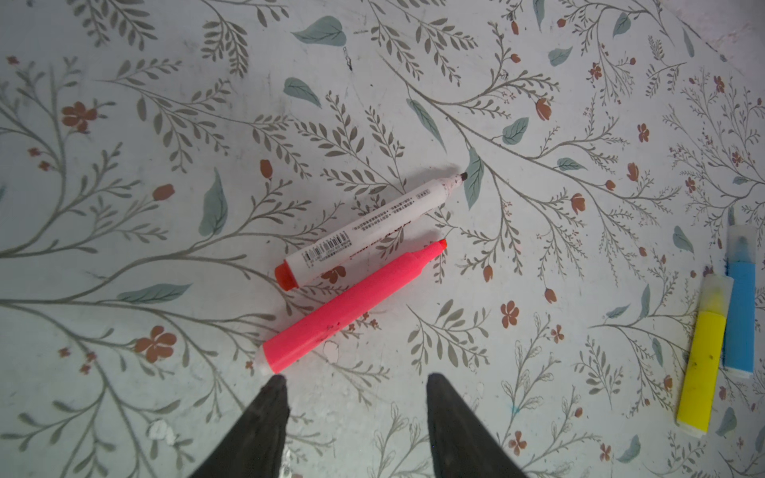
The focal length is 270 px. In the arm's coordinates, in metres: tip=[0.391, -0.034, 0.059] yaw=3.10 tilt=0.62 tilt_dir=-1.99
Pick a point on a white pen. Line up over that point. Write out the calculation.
White pen: at (336, 247)
Spot straight below the gripper: (331, 344)
Error right in the picture ≈ -0.001 m
Error up in the picture ≈ 0.050 m
Picture right, in the arm's axes = (cos(yaw), sin(yaw)) = (cos(3.10), sin(3.10)) = (-0.999, 0.042)
Picture up, in the arm's axes = (-sin(yaw), cos(yaw)) = (-0.042, -0.999)
Move = error right × picture right + error up × picture up = -0.001 × (-0.999, 0.042) + 0.050 × (-0.042, -0.999) = (-0.001, -0.050) m
Target = tip + move = (0.391, -0.034) + (-0.001, -0.050) = (0.390, -0.084) m
Distance to move = √((-0.001)² + (-0.050)²) = 0.050 m
Lined up before moving (within 0.02 m)? 0.050 ≥ 0.02, so no
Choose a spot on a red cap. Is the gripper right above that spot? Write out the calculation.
Red cap: at (285, 279)
Spot straight below the gripper: (331, 344)
Error right in the picture ≈ -0.025 m
Error up in the picture ≈ 0.035 m
Picture right, in the arm's axes = (cos(yaw), sin(yaw)) = (cos(3.10), sin(3.10)) = (-0.999, 0.042)
Picture up, in the arm's axes = (-sin(yaw), cos(yaw)) = (-0.042, -0.999)
Move = error right × picture right + error up × picture up = -0.025 × (-0.999, 0.042) + 0.035 × (-0.042, -0.999) = (0.024, -0.036) m
Target = tip + move = (0.391, -0.034) + (0.024, -0.036) = (0.415, -0.070) m
Distance to move = √(0.024² + (-0.036)²) = 0.043 m
Lined up (within 0.02 m)? 0.043 ≥ 0.02, so no
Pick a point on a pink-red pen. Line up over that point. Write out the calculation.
Pink-red pen: at (293, 342)
Spot straight below the gripper: (331, 344)
Error right in the picture ≈ -0.021 m
Error up in the picture ≈ 0.005 m
Picture right, in the arm's axes = (cos(yaw), sin(yaw)) = (cos(3.10), sin(3.10)) = (-0.999, 0.042)
Picture up, in the arm's axes = (-sin(yaw), cos(yaw)) = (-0.042, -0.999)
Move = error right × picture right + error up × picture up = -0.021 × (-0.999, 0.042) + 0.005 × (-0.042, -0.999) = (0.021, -0.006) m
Target = tip + move = (0.391, -0.034) + (0.021, -0.006) = (0.412, -0.040) m
Distance to move = √(0.021² + (-0.006)²) = 0.022 m
Lined up before moving (within 0.02 m)? 0.022 ≥ 0.02, so no
